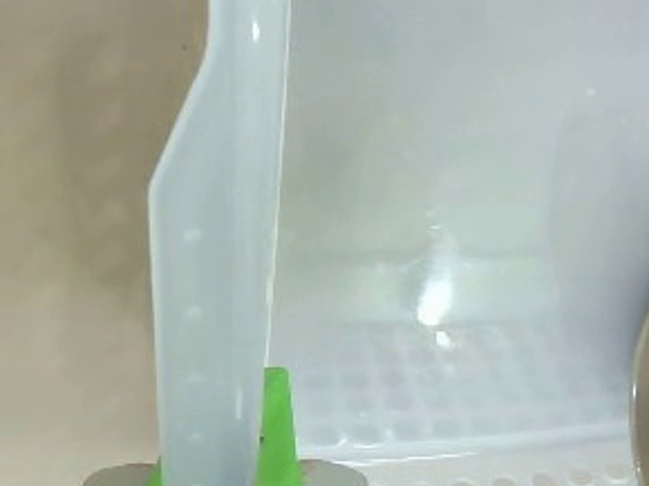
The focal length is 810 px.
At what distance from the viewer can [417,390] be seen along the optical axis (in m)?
0.210

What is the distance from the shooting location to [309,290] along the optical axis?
0.185 metres

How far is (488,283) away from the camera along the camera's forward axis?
0.627 ft

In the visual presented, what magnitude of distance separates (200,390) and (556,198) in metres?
0.109

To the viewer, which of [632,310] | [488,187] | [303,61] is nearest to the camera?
[303,61]

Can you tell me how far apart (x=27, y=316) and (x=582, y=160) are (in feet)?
0.436

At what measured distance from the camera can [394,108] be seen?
0.525 ft

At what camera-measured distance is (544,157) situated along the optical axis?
0.172m

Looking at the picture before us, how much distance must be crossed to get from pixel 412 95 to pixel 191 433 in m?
0.086

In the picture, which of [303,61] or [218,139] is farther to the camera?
[303,61]

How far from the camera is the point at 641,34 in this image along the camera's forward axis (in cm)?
15.6

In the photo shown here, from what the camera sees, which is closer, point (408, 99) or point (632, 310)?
point (408, 99)

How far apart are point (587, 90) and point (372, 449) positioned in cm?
11.3

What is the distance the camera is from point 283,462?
0.115 meters

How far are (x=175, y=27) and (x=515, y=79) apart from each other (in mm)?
68

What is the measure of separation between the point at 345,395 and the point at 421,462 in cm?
3.6

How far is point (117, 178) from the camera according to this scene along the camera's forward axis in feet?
0.542

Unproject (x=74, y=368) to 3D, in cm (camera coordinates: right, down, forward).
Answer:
(-6.2, 3.2, 19.5)

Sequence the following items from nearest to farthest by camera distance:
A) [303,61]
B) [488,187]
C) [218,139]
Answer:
[218,139] → [303,61] → [488,187]

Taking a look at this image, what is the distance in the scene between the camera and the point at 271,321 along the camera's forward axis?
0.190 m

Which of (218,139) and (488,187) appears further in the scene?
(488,187)

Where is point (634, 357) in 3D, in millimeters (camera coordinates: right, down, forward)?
(82, 31, 203)

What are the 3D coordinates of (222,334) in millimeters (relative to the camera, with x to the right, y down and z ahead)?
(-12, 11, 95)
